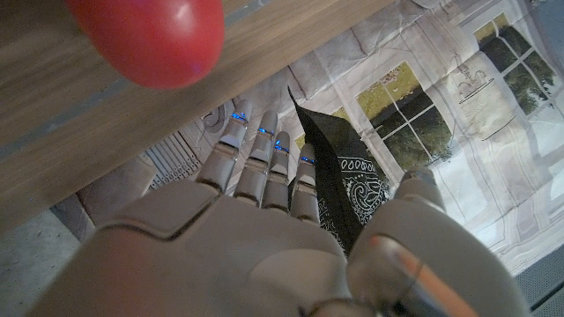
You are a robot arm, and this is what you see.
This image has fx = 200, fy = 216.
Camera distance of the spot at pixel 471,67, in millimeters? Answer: Its depth is about 507 millimeters.
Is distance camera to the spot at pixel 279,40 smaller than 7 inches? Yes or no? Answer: no
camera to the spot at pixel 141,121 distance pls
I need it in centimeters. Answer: Close to 31.5 centimeters.
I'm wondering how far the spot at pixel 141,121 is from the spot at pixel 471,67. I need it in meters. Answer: Approximately 0.758 meters.
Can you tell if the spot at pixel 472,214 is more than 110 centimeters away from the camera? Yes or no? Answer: no
